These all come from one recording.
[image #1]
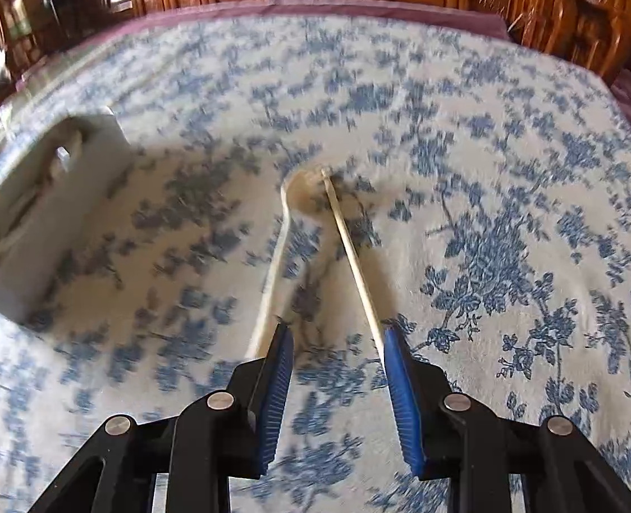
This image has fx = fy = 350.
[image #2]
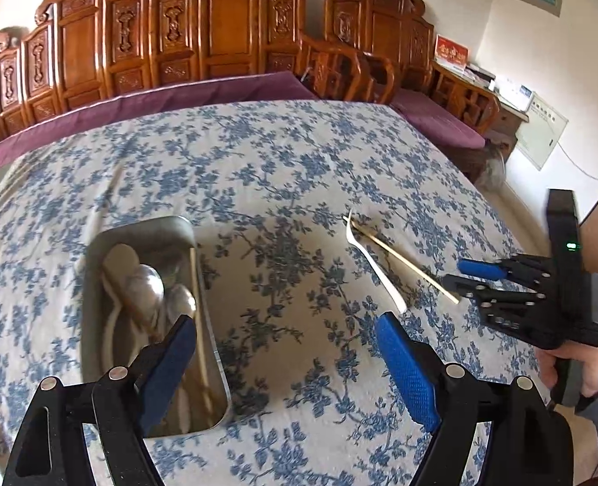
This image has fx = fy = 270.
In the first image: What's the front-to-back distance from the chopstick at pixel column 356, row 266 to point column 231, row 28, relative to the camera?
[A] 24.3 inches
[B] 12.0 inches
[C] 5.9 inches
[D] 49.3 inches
B
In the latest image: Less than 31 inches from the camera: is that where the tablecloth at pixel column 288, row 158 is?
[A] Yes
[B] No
A
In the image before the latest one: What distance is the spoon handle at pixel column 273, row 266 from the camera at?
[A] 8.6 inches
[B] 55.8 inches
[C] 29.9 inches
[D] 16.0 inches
A
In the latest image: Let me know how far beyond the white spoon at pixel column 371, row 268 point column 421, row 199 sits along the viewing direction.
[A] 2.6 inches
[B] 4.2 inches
B
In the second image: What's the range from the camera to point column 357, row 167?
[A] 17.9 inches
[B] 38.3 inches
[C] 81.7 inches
A
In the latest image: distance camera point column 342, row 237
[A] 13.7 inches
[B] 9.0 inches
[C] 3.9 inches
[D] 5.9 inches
A
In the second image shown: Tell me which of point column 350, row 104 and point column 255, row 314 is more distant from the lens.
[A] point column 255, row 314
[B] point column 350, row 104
B
